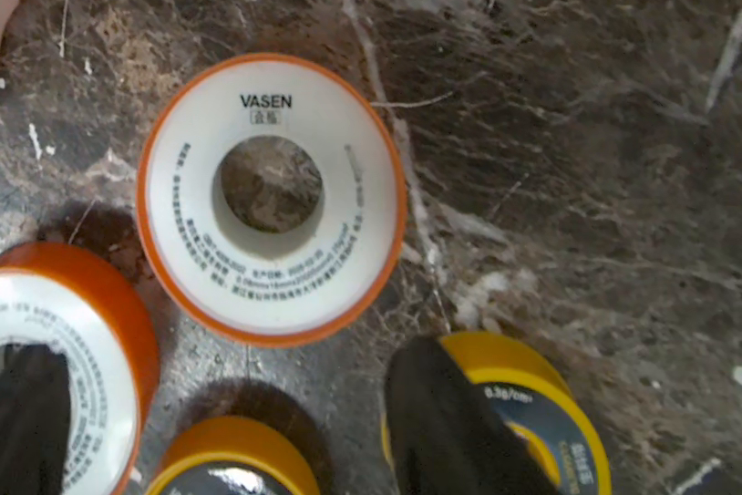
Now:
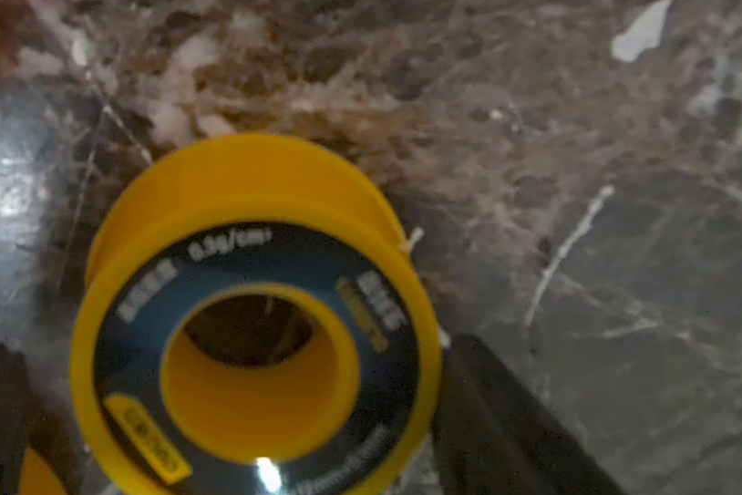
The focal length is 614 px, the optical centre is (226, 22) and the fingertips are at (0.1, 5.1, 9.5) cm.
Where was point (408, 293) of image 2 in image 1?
[599, 466]
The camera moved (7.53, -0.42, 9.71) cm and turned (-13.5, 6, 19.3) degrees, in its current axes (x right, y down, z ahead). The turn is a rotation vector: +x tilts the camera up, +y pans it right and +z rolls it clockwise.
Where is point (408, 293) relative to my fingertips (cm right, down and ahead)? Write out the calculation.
In image 1: (599, 466)
Lens distortion: small
Corrected for the turn = (599, 466) rotated by (13.5, -6, -19.3) degrees = (567, 150)
Parallax in x = 567 - 408 = 159 px
Pixels from centre = 567 - 226 = 341 px
Depth = (focal length * move right - pixels from centre * move ahead) / parallax = (614 * 7.53 - 341 * 9.71) / 159 = (4623.42 - 3311.11) / 159 = 1312.31 / 159 = 8.3 cm
Right of the camera ~ 2.5 cm
Down from the camera ~ 3.4 cm
Offset = (right, down, depth) - fingertips = (2.5, 3.4, 8.3) - (0.1, 5.1, 9.5) = (2.4, -1.7, -1.2) cm
Between the fingers? no
